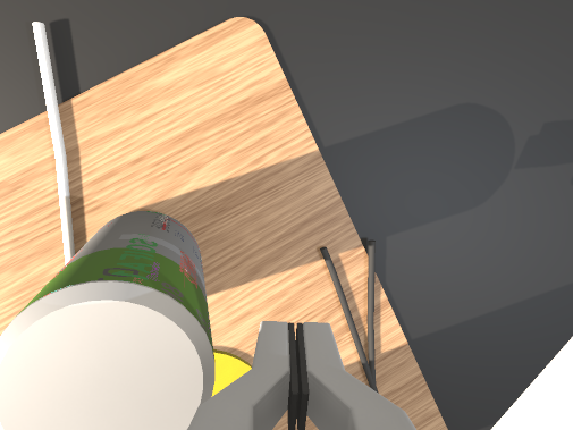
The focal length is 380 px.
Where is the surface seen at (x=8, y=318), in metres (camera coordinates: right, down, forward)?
(-0.162, 0.060, 0.211)

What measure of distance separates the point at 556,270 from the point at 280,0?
293 millimetres

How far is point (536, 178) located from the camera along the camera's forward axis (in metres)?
0.29

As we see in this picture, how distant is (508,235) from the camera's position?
294 millimetres

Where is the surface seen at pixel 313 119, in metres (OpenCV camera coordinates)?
(0.016, -0.060, 0.238)

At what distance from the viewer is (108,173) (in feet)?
0.69

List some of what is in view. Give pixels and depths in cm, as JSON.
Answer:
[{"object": "can", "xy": [108, 348], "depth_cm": 10.8}]

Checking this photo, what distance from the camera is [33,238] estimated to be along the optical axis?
207 millimetres

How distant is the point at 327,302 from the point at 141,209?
13.8cm

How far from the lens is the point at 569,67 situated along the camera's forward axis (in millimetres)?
279

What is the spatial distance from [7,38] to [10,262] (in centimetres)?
12.0

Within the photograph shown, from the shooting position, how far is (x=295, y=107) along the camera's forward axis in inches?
9.08

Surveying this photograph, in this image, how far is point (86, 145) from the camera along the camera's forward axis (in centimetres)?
20.5

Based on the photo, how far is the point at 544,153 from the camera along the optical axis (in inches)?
11.34

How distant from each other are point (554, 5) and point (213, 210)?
0.27m
